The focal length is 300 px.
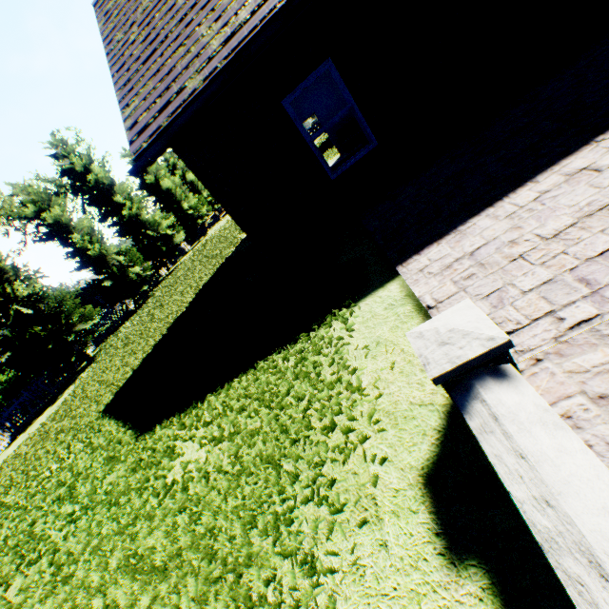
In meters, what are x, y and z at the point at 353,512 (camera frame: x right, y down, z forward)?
(0.34, 1.45, 2.12)

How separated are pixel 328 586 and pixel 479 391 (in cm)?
155

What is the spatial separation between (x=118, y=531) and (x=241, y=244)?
38.1 feet

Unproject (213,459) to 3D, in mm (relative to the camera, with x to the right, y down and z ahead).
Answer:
(-1032, 1756, 3457)

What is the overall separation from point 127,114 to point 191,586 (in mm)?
7428

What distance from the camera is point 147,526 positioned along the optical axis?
10.9 feet

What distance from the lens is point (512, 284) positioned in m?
2.42

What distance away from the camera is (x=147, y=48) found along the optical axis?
20.5 feet

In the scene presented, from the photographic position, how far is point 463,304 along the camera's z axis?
1914 mm

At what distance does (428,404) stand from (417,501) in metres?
0.67

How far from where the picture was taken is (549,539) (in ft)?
3.62

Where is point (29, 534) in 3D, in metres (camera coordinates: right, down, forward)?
(-4.49, 3.74, 4.96)

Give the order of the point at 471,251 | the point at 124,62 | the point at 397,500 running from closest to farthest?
1. the point at 397,500
2. the point at 471,251
3. the point at 124,62

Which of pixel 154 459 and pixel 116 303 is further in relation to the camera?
pixel 116 303

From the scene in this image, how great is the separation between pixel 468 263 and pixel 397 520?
7.42 ft

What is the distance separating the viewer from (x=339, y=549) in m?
2.02

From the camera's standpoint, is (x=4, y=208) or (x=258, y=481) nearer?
(x=258, y=481)

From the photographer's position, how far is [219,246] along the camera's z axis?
18422 mm

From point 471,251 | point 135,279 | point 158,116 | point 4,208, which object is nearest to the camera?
point 471,251

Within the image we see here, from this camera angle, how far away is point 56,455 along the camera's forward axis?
733 cm

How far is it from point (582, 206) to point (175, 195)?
39.9 meters

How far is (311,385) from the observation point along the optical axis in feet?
10.8

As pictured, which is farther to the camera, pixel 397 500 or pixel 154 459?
pixel 154 459
